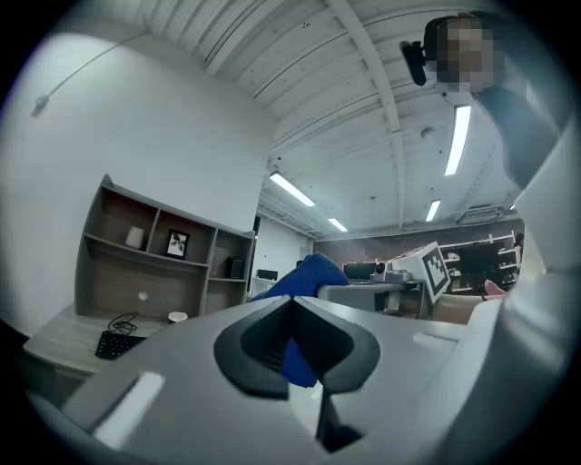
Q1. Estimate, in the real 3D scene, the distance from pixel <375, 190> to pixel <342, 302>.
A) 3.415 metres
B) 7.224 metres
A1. A

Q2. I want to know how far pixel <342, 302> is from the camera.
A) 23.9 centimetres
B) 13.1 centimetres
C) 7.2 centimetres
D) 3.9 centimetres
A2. B

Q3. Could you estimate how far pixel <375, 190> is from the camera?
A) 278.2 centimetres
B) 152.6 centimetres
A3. A

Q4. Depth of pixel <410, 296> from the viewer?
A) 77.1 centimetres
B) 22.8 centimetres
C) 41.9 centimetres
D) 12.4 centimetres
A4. D

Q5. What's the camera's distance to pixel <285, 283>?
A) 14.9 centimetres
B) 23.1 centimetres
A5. A

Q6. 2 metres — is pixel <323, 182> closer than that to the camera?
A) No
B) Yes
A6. A

